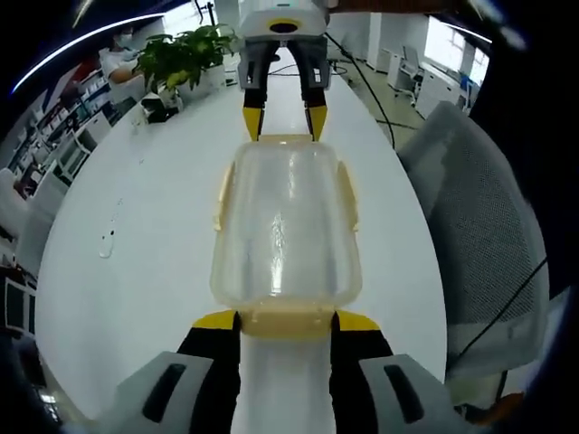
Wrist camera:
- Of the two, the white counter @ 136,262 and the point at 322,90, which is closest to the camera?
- The point at 322,90 is the nearer one.
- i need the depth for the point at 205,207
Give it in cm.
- About 28.3 centimeters.
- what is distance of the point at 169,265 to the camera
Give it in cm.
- It's about 23.6 centimeters away.
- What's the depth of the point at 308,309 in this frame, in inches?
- Approximately 4.4 inches.
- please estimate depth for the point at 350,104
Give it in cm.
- 44.6 centimeters from the camera.
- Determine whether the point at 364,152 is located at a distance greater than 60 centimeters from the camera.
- no
